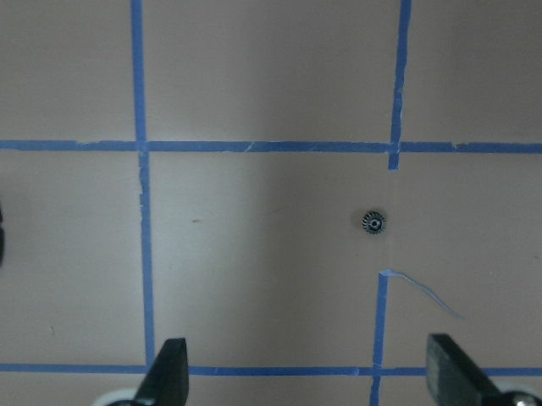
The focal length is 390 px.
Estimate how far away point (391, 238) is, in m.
0.39
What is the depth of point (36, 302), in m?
0.41
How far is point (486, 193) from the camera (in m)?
0.39
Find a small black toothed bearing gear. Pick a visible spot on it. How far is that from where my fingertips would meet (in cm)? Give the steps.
Where the fingertips would meet: at (303, 345), depth ≈ 16.0 cm
Small black toothed bearing gear: at (373, 223), depth ≈ 39.1 cm
Ahead = object depth - fingertip depth = 39.1 - 16.0 = 23.1 cm
Right of the fingertips ≈ 8.8 cm
Down from the fingertips ≈ -3.8 cm
Distance = √(ahead² + right² + down²) = √(23.1² + 8.8² + (-3.8)²) = 25.0 cm
